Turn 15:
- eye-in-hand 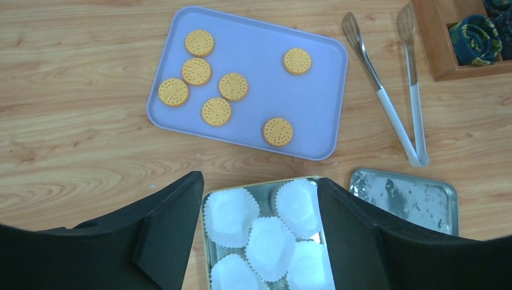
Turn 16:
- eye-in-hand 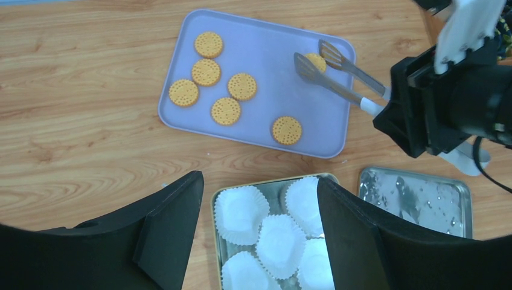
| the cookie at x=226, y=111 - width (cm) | 4.8 |
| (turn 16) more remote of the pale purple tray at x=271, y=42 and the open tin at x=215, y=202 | pale purple tray |
